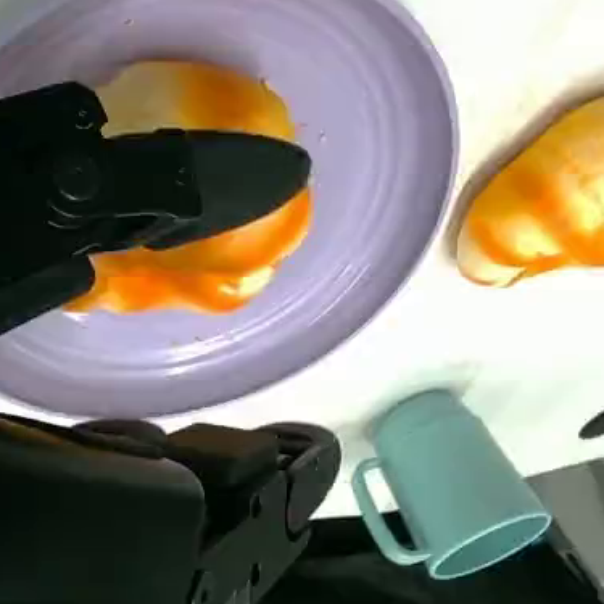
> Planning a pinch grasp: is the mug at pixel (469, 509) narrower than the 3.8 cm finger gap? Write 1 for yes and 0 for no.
0
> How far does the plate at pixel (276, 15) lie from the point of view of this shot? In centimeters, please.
around 18 cm
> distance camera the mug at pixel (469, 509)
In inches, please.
around 14 in
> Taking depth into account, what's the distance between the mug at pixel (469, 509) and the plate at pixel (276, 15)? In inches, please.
around 11 in
